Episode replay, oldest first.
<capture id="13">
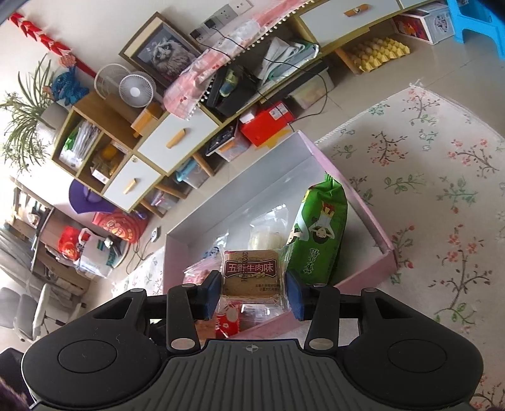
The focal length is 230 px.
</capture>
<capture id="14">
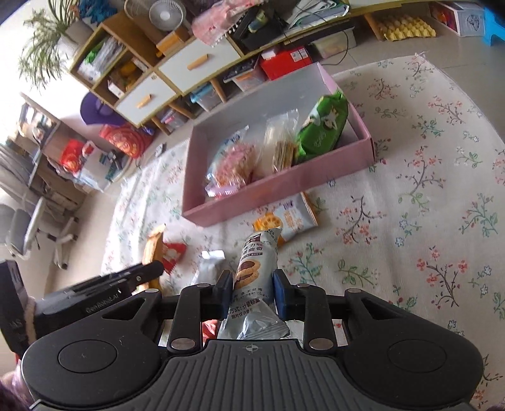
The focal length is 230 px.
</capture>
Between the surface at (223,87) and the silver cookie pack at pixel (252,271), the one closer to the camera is the silver cookie pack at pixel (252,271).
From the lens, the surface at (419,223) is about 18.8 centimeters away.
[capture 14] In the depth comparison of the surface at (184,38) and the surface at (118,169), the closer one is the surface at (184,38).
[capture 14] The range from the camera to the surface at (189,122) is 127.0 centimeters.
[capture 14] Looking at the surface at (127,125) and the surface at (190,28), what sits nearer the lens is the surface at (190,28).
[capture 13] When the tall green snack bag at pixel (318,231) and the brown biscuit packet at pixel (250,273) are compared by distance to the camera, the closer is the brown biscuit packet.
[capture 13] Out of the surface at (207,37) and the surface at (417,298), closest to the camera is the surface at (417,298).
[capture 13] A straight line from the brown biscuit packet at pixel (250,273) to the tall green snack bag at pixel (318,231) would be 7.0 centimeters long.
